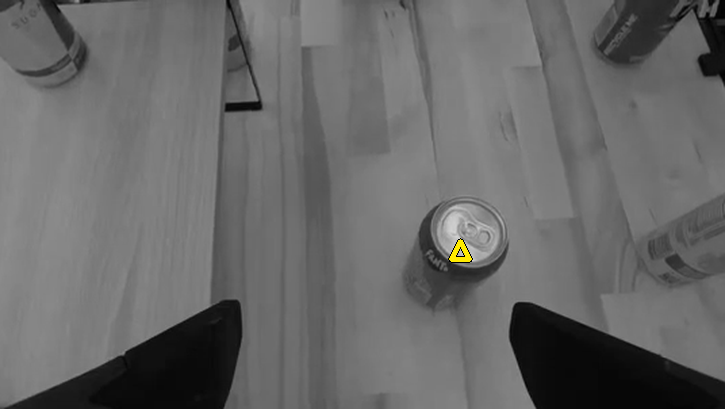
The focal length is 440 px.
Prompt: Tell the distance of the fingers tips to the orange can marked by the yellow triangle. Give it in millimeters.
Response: Looks like 211 mm.

